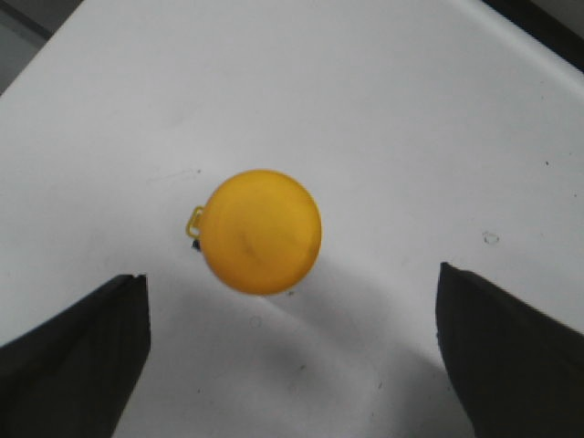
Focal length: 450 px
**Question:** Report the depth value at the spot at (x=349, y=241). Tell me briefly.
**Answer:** Close to 22.1 centimetres.

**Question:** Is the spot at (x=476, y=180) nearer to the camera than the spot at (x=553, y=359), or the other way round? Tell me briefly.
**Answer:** That's the spot at (x=553, y=359).

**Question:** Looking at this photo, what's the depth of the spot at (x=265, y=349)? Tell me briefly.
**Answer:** It's roughly 20.5 centimetres from the lens.

